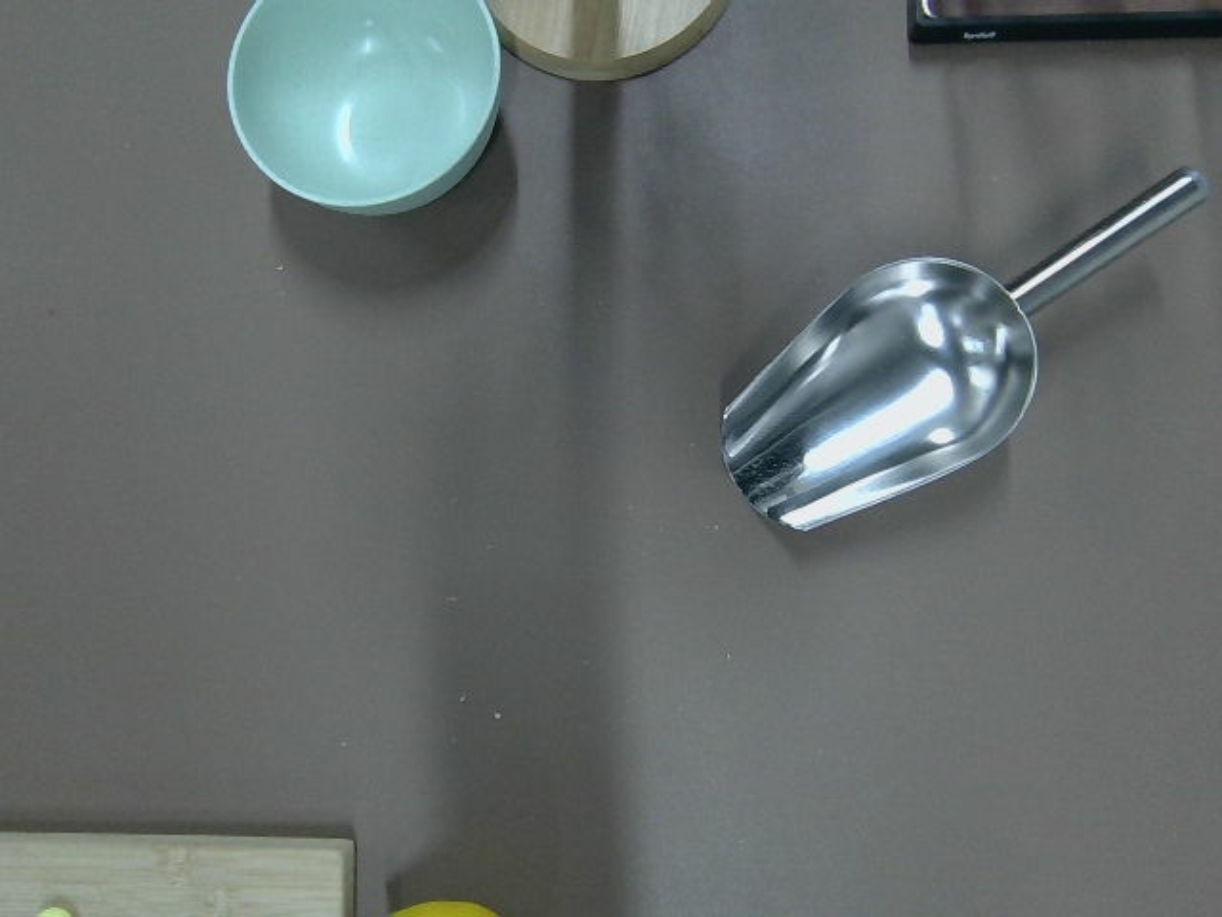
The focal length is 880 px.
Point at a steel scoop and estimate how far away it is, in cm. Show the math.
Pixel: (886, 394)
Opposite edges: (931, 256), (1015, 425)
Size in the image = √((1015 − 931)² + (425 − 256)²) = 189 px
Actual size ≈ 8.7 cm
Depth = focal length × actual size / size in the image = 880 × 8.7 / 189 = 40.5 cm
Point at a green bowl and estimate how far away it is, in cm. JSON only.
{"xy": [361, 96], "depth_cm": 47.2}
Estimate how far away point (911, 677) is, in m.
0.423
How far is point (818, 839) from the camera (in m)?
0.419
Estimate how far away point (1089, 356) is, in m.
0.433
